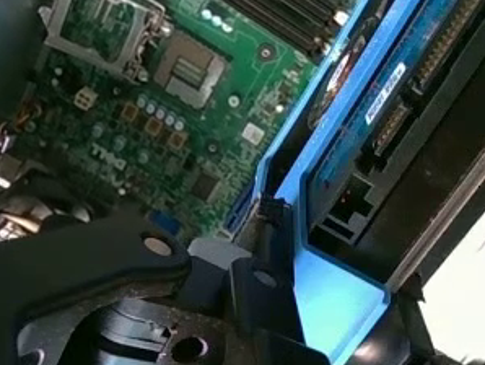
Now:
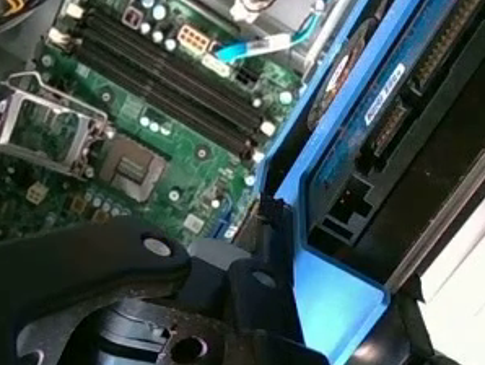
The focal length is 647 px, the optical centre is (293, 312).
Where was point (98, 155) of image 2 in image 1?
[153, 55]
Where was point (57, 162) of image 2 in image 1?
[109, 62]
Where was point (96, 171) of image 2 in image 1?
[150, 74]
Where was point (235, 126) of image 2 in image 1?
[304, 19]
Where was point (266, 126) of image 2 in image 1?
[340, 16]
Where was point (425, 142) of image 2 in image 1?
moved
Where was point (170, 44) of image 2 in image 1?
out of view
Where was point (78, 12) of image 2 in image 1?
out of view
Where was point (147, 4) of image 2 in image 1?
out of view
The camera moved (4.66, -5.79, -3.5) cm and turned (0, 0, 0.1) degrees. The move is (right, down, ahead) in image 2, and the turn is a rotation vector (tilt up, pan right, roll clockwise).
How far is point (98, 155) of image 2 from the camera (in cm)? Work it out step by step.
In image 1: (153, 55)
Lens distortion: small
Corrected for the turn = (153, 55) rotated by (0, 0, -0.1) degrees = (153, 55)
Disparity in y = 55 − 155 = -100 px
Pixels from centre = 55 − 312 = -257 px
Depth = (focal length × move down − pixels from centre × move ahead) / disparity = (647 × (-5.79) − (-257) × (-3.5)) / (-100) = (-3746.13 − 899.5) / (-100) = -4645.63 / (-100) = 46.5 cm
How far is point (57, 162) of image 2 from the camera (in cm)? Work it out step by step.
In image 1: (109, 62)
Lens distortion: small
Corrected for the turn = (109, 62) rotated by (0, 0, -0.1) degrees = (109, 62)
Disparity in y = 62 − 162 = -100 px
Pixels from centre = 62 − 312 = -250 px
Depth = (focal length × move down − pixels from centre × move ahead) / disparity = (647 × (-5.79) − (-250) × (-3.5)) / (-100) = (-3746.13 − 875) / (-100) = -4621.13 / (-100) = 46.2 cm
